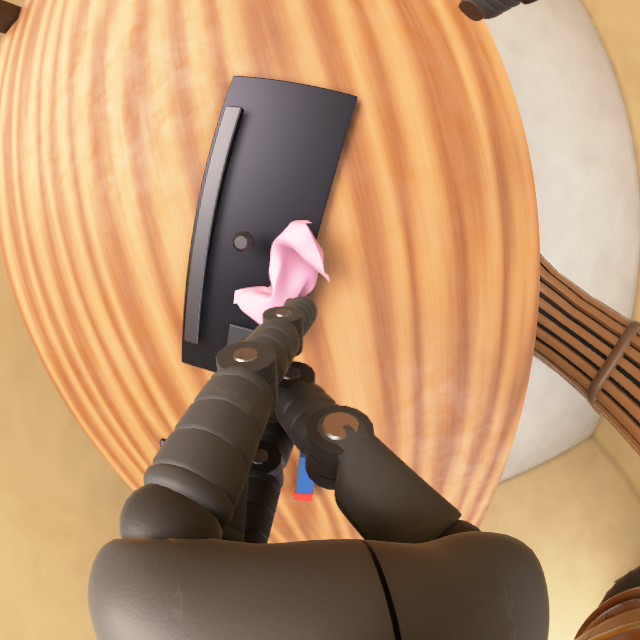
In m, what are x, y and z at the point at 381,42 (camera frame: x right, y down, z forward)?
(0.065, -0.293, 0.183)

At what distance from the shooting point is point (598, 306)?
50.0 cm

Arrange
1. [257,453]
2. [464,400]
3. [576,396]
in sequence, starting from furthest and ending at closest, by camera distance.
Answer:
[576,396]
[464,400]
[257,453]

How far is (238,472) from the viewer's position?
4.7cm

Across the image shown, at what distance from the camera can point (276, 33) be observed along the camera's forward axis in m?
0.179

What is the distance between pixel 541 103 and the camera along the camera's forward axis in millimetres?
717

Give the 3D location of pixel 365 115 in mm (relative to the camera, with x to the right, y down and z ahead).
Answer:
(45, -202, 220)

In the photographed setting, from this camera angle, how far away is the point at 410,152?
234 mm

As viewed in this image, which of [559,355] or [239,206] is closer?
[239,206]

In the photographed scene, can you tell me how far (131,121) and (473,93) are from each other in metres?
0.389

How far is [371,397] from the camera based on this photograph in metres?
0.345

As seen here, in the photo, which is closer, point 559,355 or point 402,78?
point 402,78

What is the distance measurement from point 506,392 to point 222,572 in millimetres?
447

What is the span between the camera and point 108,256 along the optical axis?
274 millimetres

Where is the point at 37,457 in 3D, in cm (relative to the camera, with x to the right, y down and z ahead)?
(-147.3, 71.7, 77.0)

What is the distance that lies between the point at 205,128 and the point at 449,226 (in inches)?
10.94

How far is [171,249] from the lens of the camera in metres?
0.274

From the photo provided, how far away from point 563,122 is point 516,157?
1358mm

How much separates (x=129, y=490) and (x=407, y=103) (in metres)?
2.278

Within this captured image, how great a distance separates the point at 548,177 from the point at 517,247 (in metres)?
1.178

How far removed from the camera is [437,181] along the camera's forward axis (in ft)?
0.801

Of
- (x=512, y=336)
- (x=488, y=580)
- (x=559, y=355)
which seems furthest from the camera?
(x=559, y=355)

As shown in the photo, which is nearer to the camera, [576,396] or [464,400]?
[464,400]
